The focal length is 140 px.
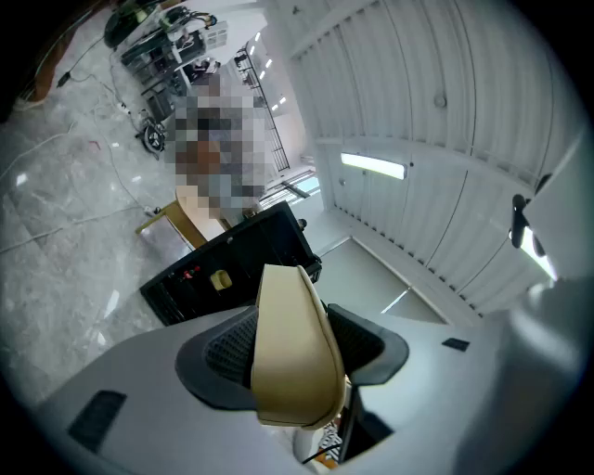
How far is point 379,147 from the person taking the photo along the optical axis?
161.8 centimetres

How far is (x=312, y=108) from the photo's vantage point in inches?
88.98

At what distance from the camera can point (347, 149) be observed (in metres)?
2.208

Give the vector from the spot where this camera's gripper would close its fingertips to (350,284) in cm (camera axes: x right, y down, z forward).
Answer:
(95.2, 78.3, 217.8)

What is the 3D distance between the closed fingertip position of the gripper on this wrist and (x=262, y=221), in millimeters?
612

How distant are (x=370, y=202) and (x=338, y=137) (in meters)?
1.350

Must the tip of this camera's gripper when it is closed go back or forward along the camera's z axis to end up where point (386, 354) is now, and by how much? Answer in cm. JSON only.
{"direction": "back", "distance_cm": 6.7}

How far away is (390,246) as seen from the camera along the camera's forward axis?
2308mm

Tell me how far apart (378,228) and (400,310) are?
5.277 feet

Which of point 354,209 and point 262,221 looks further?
point 354,209

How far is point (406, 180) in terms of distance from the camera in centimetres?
154.4

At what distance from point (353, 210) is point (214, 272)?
3.132 metres

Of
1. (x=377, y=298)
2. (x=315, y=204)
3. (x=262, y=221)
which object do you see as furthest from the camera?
(x=315, y=204)

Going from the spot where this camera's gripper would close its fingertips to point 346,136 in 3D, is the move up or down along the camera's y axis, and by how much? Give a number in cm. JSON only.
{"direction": "up", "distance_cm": 176.4}

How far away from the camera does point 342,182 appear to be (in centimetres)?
239.4

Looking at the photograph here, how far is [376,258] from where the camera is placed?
2.386m

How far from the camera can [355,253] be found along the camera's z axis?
2650 millimetres

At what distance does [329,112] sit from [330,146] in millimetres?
671

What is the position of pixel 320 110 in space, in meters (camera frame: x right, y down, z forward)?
(0.489, -2.448, 2.155)

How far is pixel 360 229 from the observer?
2.888 metres

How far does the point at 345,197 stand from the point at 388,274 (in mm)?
1941

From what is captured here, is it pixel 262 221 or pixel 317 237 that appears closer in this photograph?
pixel 262 221

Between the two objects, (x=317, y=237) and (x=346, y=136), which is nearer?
(x=346, y=136)

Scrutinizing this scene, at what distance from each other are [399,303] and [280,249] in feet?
6.993

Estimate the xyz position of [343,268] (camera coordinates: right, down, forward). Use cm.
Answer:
(91.8, 60.8, 254.2)

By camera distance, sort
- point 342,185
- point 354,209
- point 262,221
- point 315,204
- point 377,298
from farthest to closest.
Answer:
point 315,204 > point 354,209 > point 342,185 > point 377,298 > point 262,221

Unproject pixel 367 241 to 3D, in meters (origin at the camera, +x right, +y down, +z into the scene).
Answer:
(1.426, 0.100, 2.611)
